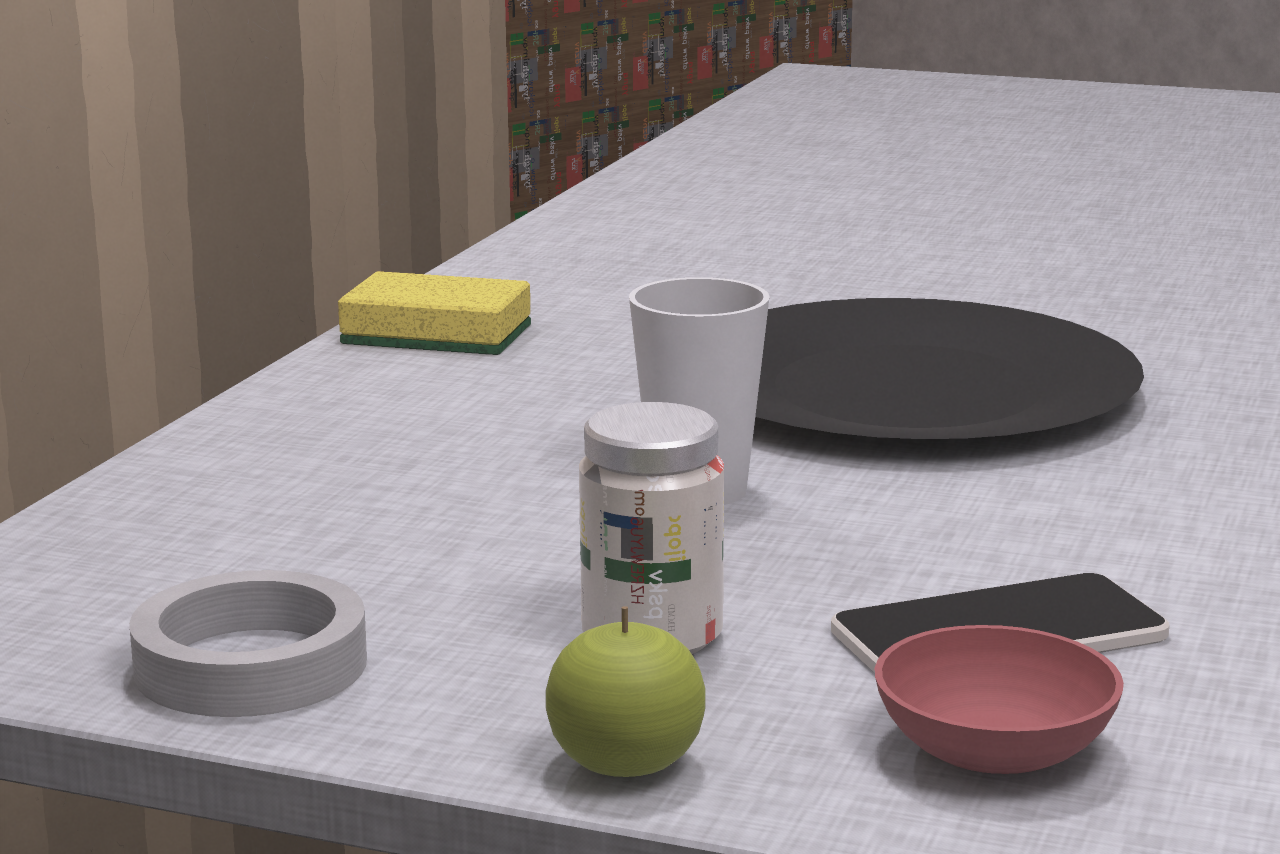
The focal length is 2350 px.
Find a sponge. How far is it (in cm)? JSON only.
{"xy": [435, 312], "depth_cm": 144.7}
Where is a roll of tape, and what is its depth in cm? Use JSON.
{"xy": [249, 672], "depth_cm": 97.0}
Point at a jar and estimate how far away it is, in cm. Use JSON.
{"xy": [653, 520], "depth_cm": 99.7}
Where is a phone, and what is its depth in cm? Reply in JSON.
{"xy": [1023, 604], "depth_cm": 106.0}
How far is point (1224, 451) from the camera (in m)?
1.274
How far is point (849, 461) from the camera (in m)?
1.263
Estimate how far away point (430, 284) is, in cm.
149.1
